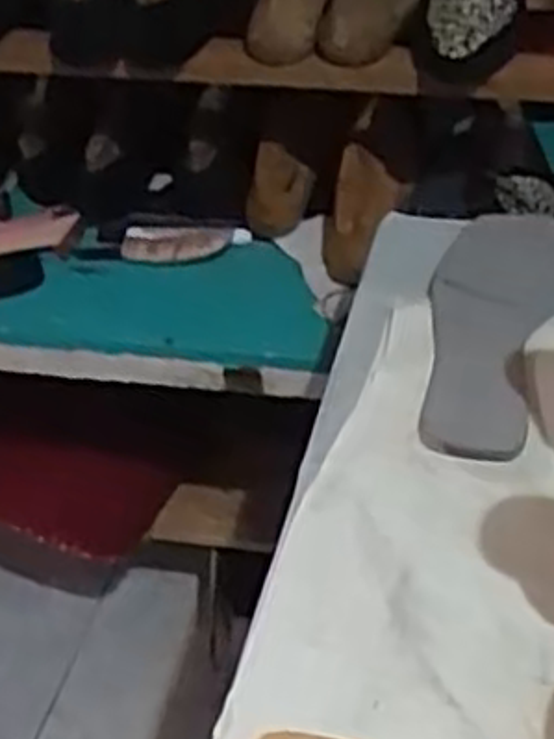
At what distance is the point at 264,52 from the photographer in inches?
37.91

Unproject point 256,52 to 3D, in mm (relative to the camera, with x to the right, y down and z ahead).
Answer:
(-16, -254, 965)

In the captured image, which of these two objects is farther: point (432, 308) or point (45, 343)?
point (45, 343)

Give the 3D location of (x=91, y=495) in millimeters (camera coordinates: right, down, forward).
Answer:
(-209, 142, 1334)

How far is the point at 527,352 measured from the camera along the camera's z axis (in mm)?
766

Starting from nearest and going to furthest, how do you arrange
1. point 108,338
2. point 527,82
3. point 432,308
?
point 432,308, point 527,82, point 108,338

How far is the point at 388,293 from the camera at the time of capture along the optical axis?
0.817 m

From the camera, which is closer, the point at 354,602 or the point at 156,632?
the point at 354,602

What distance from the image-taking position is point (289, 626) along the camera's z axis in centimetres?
61.0

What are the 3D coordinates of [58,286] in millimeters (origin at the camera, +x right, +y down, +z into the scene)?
(-199, -75, 1086)

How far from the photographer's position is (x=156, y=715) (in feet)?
4.689

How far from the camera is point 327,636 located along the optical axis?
60.5 cm

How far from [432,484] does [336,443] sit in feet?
0.205

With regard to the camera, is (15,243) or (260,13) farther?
(15,243)

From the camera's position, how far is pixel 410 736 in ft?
1.841

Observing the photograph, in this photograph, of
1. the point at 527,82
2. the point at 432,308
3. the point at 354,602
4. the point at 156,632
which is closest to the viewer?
the point at 354,602

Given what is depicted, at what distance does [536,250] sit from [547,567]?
0.269m

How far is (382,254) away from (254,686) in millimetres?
376

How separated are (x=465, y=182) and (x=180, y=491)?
54.8 cm

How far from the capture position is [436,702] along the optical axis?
0.574m

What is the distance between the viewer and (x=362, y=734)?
1.857 feet

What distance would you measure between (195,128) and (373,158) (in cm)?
18.2

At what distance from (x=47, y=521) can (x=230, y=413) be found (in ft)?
0.789
